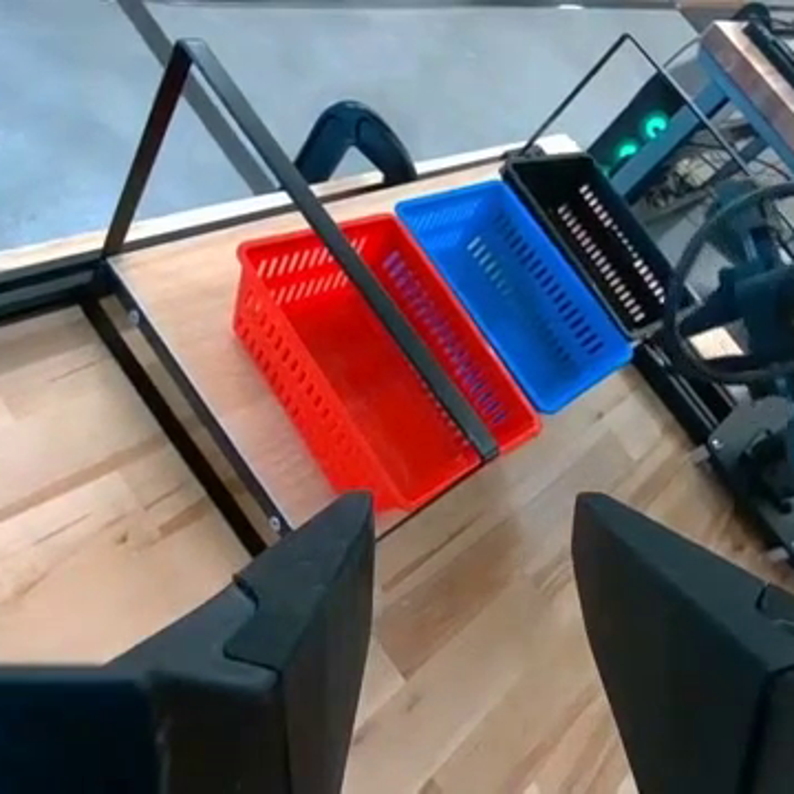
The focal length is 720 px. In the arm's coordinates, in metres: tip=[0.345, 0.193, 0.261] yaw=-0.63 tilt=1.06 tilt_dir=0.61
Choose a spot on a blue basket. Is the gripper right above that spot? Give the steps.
Blue basket: pixel (541, 318)
Going straight down, the gripper lands at: (127, 775)
Gap right in the picture ≈ 0.200 m
Gap up in the picture ≈ 0.297 m
Picture right, in the arm's axes = (cos(yaw), sin(yaw)) = (cos(-0.63), sin(-0.63)) = (0.808, -0.589)
Picture up, in the arm's axes = (-sin(yaw), cos(yaw)) = (0.589, 0.808)
Move = gap right · picture right + gap up · picture up = 0.200 · (0.808, -0.589) + 0.297 · (0.589, 0.808) = (0.337, 0.122) m
Target = tip + move = (0.345, 0.193) + (0.337, 0.122) = (0.682, 0.315) m
Distance to move = √(0.337² + 0.122²) = 0.358 m
Lined up (within 0.02 m)? 0.358 ≥ 0.02, so no
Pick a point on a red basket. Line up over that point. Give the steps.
Red basket: pixel (331, 342)
Going straight down, the gripper lands at: (127, 775)
Gap right in the picture ≈ 0.056 m
Gap up in the picture ≈ 0.234 m
Picture right, in the arm's axes = (cos(yaw), sin(yaw)) = (cos(-0.63), sin(-0.63)) = (0.808, -0.589)
Picture up, in the arm's axes = (-sin(yaw), cos(yaw)) = (0.589, 0.808)
Move = gap right · picture right + gap up · picture up = 0.056 · (0.808, -0.589) + 0.234 · (0.589, 0.808) = (0.183, 0.156) m
Target = tip + move = (0.345, 0.193) + (0.183, 0.156) = (0.528, 0.349) m
Distance to move = √(0.183² + 0.156²) = 0.240 m
Lined up to begin with (within 0.02 m)? 0.240 ≥ 0.02, so no
